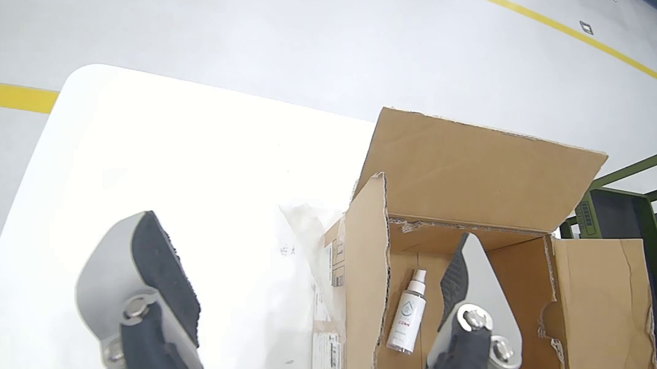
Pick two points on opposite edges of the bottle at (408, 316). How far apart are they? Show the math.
Real size: about 13.8 cm
Endpoints: (398, 350), (423, 269)
Size in the image = sqrt((423 - 398)^2 + (350 - 269)^2) = 85 px
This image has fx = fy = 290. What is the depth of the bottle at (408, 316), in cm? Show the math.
Distance = focal length * real size / size in the image = 290 * 13.8 / 85 = 47.1 cm
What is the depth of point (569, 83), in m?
1.826
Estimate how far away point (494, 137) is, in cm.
30.1
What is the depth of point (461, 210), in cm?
36.2
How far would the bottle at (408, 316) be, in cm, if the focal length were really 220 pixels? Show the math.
Distance = focal length * real size / size in the image = 220 * 13.8 / 85 = 35.7 cm
